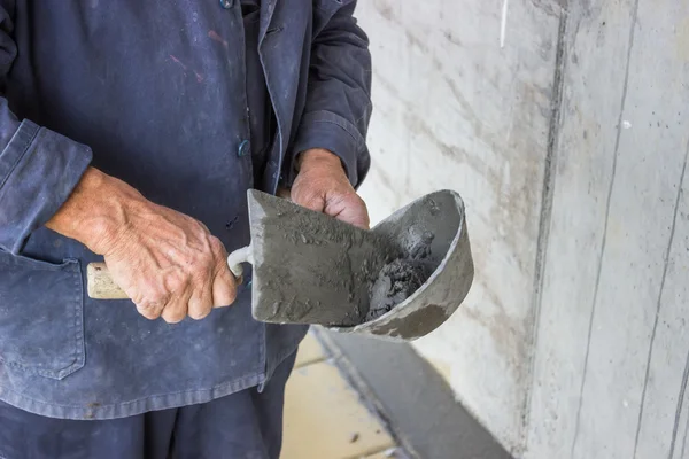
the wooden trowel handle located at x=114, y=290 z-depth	1.117 meters
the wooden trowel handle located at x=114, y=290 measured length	0.140 meters
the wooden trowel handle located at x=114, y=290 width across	0.036 meters
